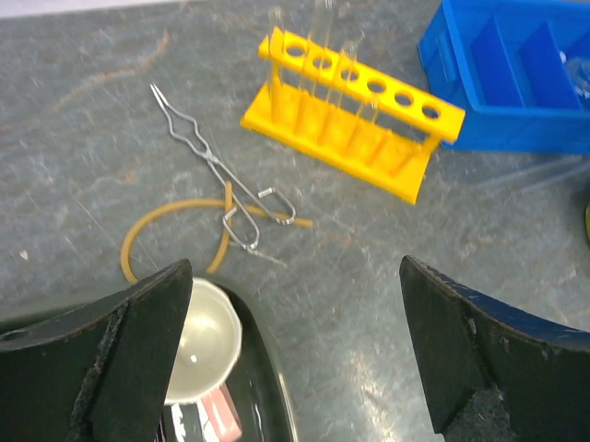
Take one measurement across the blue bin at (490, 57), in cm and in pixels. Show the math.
Actual size ≈ 18.1 cm
Edges: (428, 76), (568, 76)
Size in the image = 568 − 428 = 140 px
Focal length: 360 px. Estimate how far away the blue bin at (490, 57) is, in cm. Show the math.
Depth = focal length × actual size / size in the image = 360 × 18.1 / 140 = 46.5 cm
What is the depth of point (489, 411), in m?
0.080
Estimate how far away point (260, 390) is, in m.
0.335
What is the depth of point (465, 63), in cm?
42.5
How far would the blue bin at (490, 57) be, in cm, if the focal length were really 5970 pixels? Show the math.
Depth = focal length × actual size / size in the image = 5970 × 18.1 / 140 = 771.8 cm
